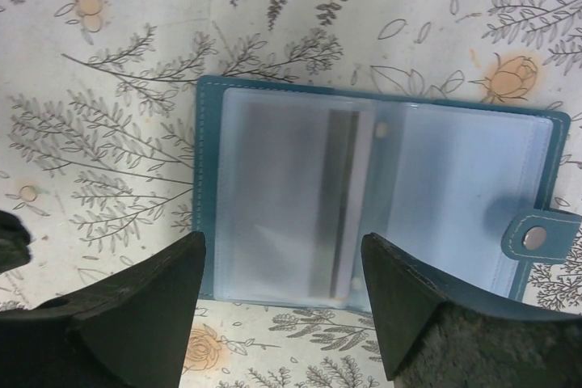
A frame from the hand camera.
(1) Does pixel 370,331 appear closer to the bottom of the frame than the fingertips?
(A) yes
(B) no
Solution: A
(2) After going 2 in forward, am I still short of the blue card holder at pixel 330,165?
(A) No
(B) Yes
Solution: A
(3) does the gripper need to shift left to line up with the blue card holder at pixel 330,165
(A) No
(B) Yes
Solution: A
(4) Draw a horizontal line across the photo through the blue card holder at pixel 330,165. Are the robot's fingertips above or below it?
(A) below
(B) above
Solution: A
